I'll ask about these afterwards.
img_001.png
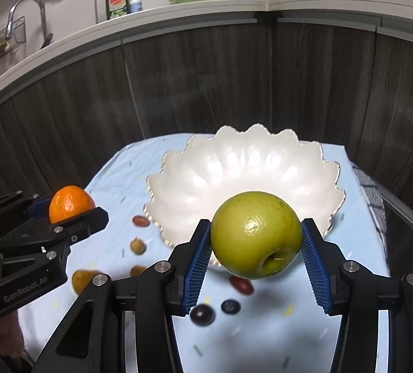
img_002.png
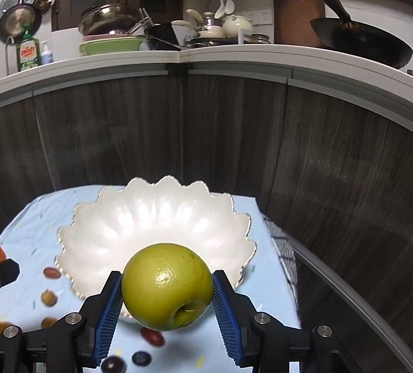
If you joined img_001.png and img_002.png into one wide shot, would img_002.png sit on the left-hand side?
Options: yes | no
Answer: no
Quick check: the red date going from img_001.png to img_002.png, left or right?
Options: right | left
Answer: left
